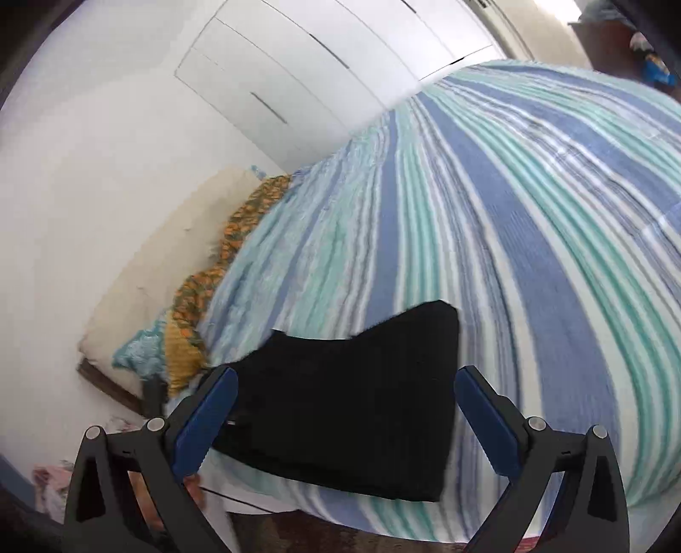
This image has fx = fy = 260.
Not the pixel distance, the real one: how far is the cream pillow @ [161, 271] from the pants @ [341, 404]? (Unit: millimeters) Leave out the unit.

1203

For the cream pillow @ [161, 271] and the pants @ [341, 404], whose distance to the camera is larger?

cream pillow

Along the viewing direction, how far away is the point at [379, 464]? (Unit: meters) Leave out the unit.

0.177

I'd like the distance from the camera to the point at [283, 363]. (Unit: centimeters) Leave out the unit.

38.7

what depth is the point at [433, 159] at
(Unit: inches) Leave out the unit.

19.4

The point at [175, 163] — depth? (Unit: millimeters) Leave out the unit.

1452

